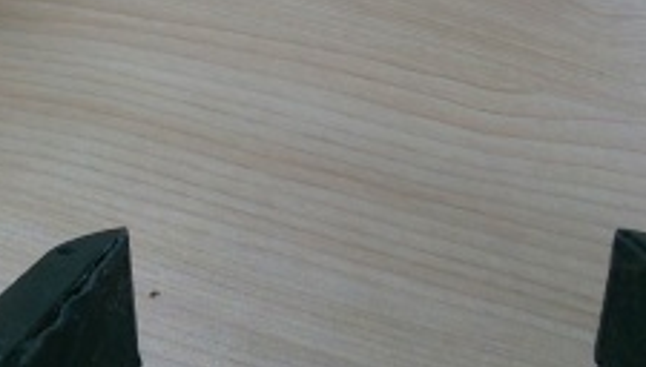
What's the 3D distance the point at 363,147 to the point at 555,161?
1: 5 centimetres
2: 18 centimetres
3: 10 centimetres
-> 1
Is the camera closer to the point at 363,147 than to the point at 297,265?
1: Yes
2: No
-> 2
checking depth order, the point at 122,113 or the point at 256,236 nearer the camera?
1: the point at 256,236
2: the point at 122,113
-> 1
